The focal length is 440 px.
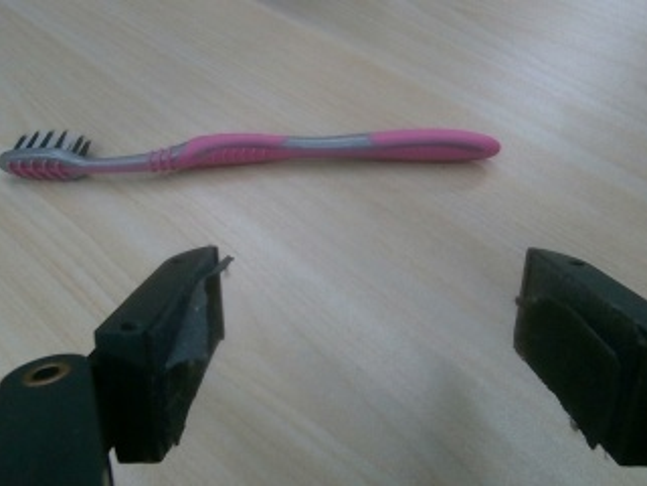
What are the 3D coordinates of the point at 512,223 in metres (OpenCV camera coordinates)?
(0.069, -0.007, 0.158)

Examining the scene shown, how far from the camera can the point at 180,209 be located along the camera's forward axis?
0.163 m

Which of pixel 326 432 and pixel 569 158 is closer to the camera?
pixel 326 432

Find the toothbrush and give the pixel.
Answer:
[255,152]

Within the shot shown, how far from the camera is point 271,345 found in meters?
0.137

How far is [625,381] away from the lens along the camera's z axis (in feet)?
0.217

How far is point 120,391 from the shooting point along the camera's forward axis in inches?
2.59

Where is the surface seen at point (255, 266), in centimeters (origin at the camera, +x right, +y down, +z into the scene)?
(-2.3, 0.8, 15.1)

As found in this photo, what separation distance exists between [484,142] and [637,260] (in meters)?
0.067

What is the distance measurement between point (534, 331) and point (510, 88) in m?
0.141

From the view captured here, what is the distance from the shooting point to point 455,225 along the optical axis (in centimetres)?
15.8

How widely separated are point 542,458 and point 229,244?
0.382 ft

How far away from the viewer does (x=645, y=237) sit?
154 mm

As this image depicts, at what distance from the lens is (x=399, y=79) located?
0.197 metres

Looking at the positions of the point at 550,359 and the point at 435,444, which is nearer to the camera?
the point at 550,359

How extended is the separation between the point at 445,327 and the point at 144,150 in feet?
0.438

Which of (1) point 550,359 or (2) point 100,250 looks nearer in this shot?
(1) point 550,359

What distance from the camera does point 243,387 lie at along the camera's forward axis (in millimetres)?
131
